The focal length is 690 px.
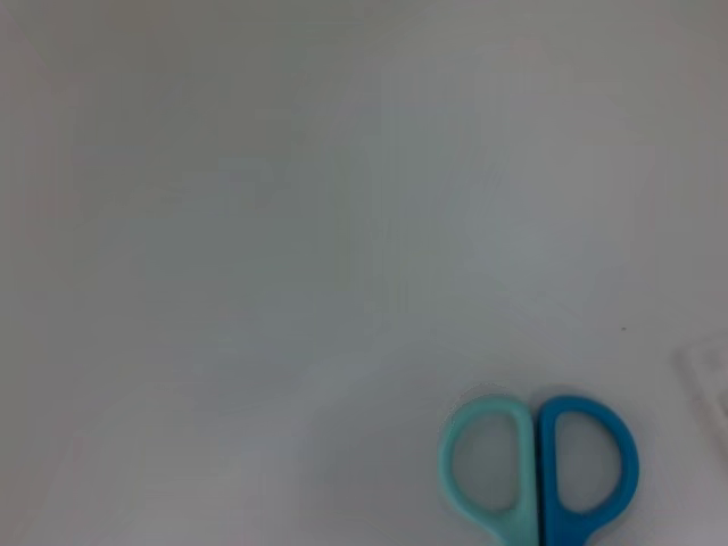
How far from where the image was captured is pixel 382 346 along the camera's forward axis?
0.646ft

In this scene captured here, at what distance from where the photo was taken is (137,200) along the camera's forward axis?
0.679 feet

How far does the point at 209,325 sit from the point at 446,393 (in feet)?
0.232

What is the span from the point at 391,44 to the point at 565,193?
2.75 inches

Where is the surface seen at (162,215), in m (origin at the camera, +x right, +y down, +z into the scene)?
(-0.062, -0.018, 0.206)

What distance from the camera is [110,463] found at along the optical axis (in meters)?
0.194

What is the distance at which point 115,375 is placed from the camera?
19.8 cm

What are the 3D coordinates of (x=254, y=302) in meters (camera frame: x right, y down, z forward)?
(-0.034, 0.008, 0.200)

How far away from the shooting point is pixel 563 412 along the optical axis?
0.190 m

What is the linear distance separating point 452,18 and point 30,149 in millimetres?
135

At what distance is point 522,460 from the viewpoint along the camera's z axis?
188mm

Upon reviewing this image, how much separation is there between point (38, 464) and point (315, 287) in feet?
0.301

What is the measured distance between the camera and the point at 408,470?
0.191m

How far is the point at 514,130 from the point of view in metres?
0.206

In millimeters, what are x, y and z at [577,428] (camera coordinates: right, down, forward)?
(57, 43, 192)

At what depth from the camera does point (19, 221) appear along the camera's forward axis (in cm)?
20.8

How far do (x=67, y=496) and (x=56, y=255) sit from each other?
69 mm

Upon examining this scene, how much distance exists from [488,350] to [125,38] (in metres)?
0.147

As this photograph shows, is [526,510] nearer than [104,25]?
Yes

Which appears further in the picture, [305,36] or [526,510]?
[305,36]
